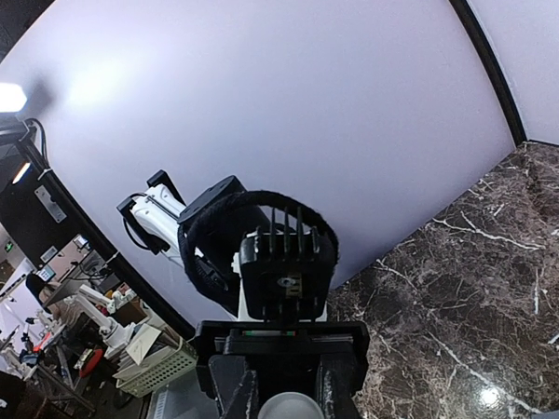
the white cap at column 291, row 418 fingertip range:
0.014 m
